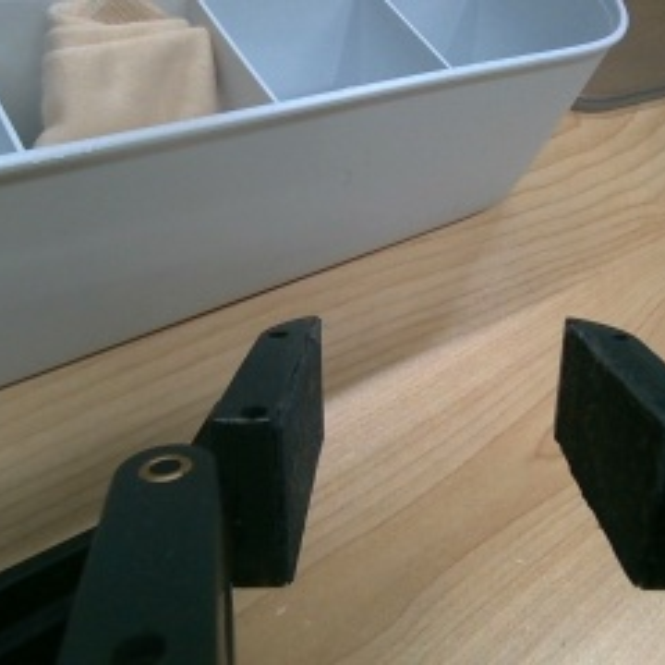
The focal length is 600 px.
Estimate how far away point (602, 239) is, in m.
0.252
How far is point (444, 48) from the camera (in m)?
0.245
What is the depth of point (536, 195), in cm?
25.5
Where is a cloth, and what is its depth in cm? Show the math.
Pixel: (128, 73)
Endpoints: (42, 73), (214, 73)
Size in the image = 214 - 42 = 172 px
Actual size ≈ 4.3 cm
Distance from the camera = focal length * actual size / size in the image = 600 * 4.3 / 172 = 15.0 cm
